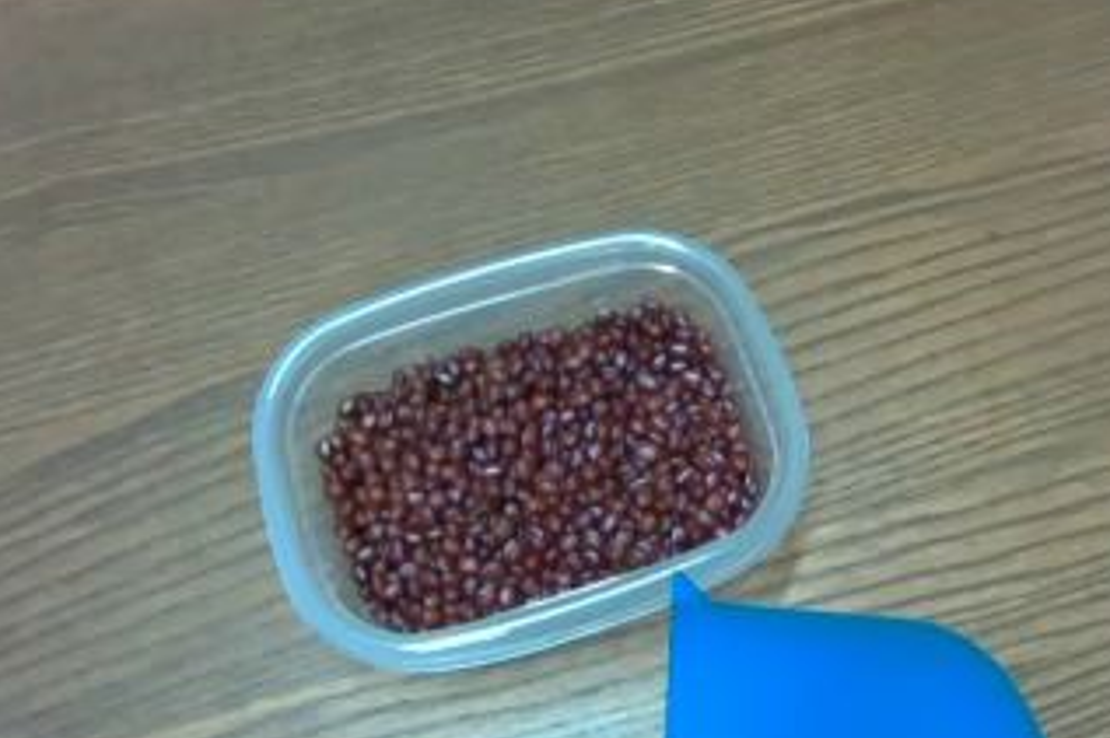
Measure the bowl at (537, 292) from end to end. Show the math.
Real span ≈ 16.2 cm
Endpoints: (266, 533), (787, 370)
Span in the image = √((787 − 266)² + (533 − 370)²) = 546 px
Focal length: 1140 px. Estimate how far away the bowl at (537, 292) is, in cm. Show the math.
Depth = focal length × real span / span in the image = 1140 × 16.2 / 546 = 33.8 cm
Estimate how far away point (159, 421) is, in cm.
41.3
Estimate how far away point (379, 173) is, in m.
0.445
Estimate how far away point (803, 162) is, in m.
0.454
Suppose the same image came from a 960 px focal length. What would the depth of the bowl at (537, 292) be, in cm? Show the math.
Depth = focal length × real span / span in the image = 960 × 16.2 / 546 = 28.5 cm
